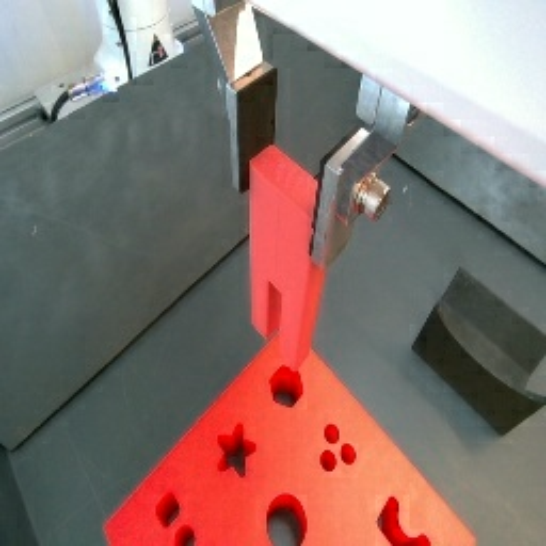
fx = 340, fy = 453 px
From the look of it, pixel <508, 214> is 494mm from the camera.
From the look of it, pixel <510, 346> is 410mm from the camera.
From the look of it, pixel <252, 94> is 137mm from the camera.
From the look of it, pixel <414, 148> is 574mm from the camera.
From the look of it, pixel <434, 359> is 400mm from the camera.
